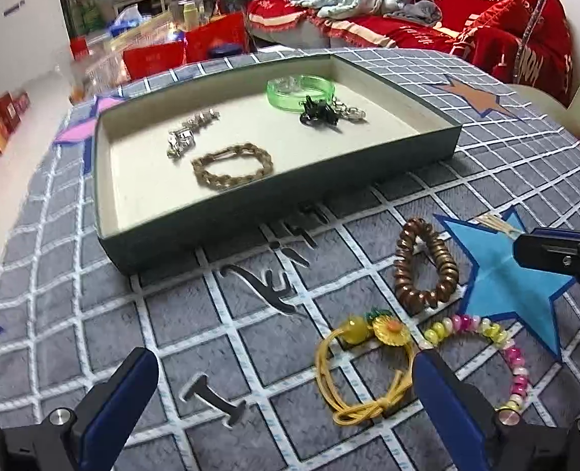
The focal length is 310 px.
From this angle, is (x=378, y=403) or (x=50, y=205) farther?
(x=50, y=205)

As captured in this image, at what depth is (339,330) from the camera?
0.148m

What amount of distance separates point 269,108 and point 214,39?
0.611 meters

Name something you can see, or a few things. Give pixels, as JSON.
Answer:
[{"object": "yellow cord hair tie", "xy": [362, 371]}]

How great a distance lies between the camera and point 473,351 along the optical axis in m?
0.142

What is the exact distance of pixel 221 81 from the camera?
0.318 meters

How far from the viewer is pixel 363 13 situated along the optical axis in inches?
49.81

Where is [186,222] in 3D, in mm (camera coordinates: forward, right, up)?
(169, -58, 8)

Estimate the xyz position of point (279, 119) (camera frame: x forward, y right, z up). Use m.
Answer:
(0.292, -0.010, 0.113)

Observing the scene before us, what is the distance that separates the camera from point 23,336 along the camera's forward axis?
0.142 meters

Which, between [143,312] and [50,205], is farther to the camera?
[50,205]

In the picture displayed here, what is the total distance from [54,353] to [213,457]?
0.114 meters

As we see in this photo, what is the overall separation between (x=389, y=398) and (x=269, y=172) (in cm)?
17.2

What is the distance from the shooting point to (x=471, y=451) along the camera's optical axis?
0.182 ft

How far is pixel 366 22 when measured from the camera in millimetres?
1234

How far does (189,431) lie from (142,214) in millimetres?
152

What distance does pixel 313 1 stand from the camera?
1379 millimetres

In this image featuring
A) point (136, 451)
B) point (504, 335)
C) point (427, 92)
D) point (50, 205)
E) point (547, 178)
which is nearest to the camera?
point (136, 451)
